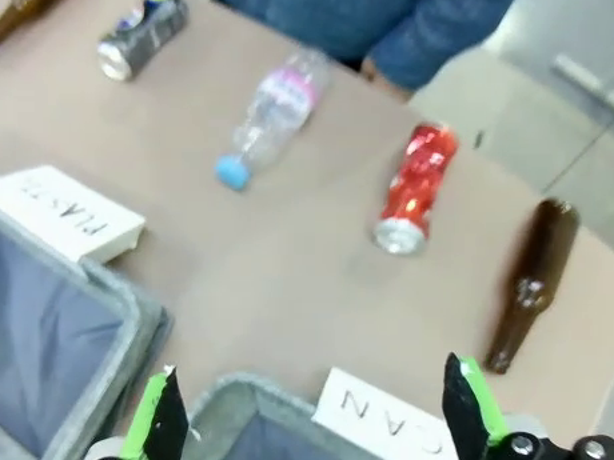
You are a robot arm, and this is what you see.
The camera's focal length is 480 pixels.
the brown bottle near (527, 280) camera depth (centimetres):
44.0
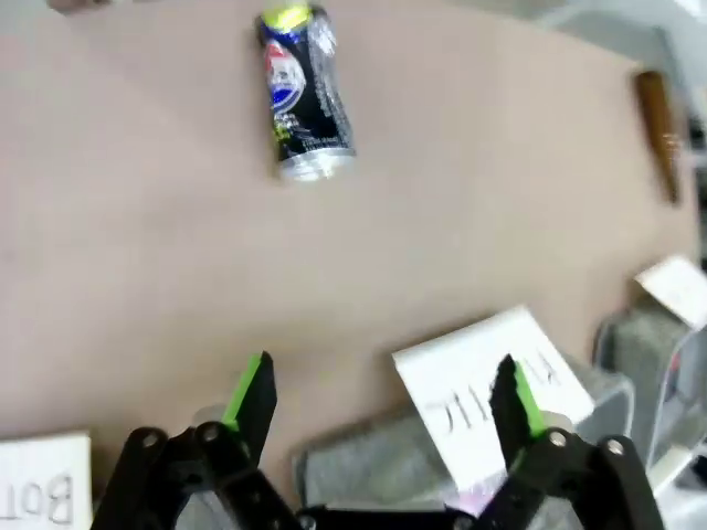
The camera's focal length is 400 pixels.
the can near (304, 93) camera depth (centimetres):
22.7
